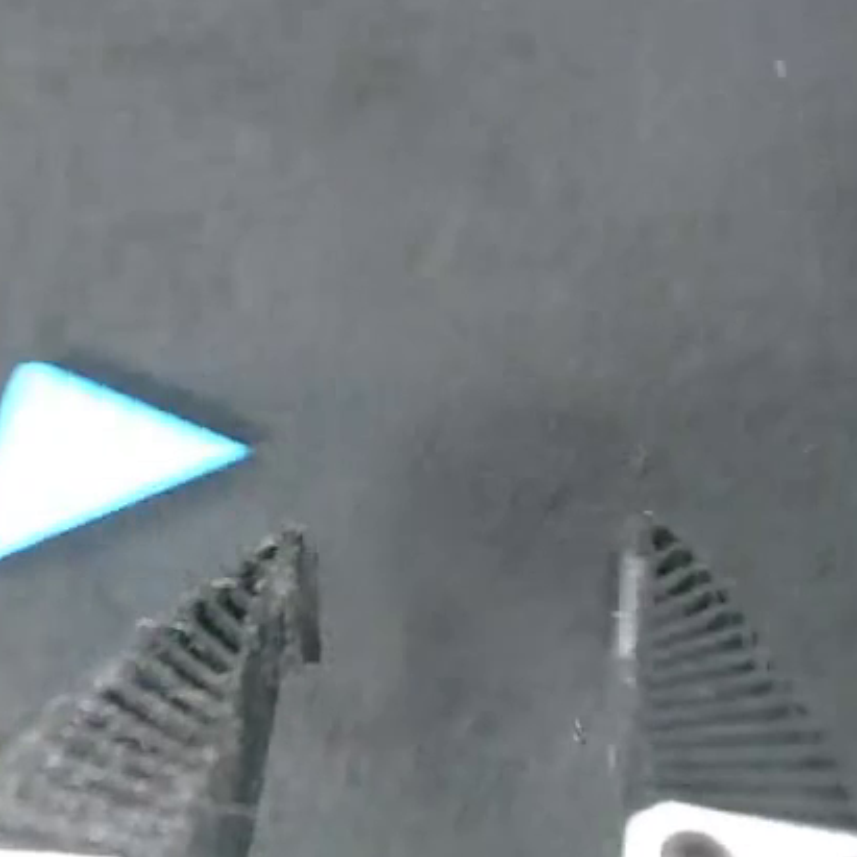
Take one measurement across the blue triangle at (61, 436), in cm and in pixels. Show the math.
True size ≈ 2.4 cm
Edges: (32, 364), (96, 518)
Size in the image = √((96 − 32)² + (518 − 364)²) = 167 px
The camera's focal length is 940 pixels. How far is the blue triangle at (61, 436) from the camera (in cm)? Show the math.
Depth = focal length × true size / size in the image = 940 × 2.4 / 167 = 13.5 cm
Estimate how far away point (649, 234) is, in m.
0.144
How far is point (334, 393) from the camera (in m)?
0.145
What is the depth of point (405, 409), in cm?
14.5
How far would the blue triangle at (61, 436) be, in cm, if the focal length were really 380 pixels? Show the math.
Depth = focal length × true size / size in the image = 380 × 2.4 / 167 = 5.5 cm
